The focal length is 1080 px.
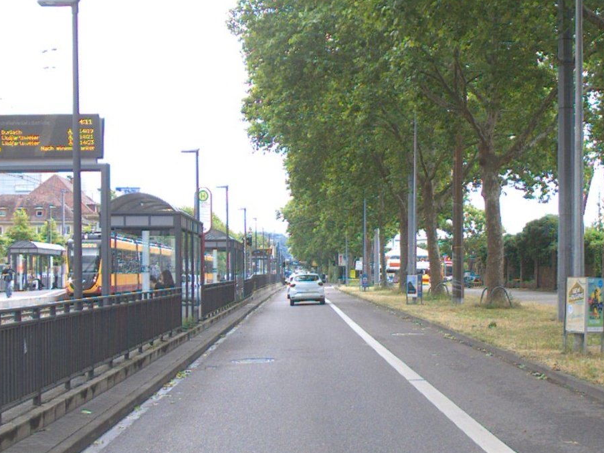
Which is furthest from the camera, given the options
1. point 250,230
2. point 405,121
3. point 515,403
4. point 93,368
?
point 250,230

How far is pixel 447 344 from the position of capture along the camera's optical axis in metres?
21.4

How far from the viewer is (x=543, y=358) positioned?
53.3 feet

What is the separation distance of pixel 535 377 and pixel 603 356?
2.15 meters

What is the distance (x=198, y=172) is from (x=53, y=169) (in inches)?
598

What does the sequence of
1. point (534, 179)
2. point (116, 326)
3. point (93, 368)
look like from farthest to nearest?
point (534, 179) > point (116, 326) > point (93, 368)

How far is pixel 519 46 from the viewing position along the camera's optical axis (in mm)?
33839

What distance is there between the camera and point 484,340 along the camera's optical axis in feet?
68.5

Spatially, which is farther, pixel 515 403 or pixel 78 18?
pixel 78 18

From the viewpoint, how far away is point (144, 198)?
24305mm

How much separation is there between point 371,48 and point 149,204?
9281 mm

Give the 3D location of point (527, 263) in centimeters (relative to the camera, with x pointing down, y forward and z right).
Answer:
(246, 7456, 1560)

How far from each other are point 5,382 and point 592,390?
23.9 feet

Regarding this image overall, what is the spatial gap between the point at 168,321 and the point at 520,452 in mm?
13010

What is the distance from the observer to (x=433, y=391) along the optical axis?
44.8ft

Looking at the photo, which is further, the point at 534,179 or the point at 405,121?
the point at 534,179

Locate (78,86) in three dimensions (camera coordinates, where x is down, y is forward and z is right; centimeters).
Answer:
(-169, 1384, -284)

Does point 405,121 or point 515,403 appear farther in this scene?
point 405,121

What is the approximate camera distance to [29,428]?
9568 mm

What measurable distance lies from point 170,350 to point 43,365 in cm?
929

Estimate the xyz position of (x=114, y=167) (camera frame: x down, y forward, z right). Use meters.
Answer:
(-0.83, 16.00, -2.77)

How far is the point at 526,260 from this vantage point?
7459cm

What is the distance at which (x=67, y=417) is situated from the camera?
10.9 meters
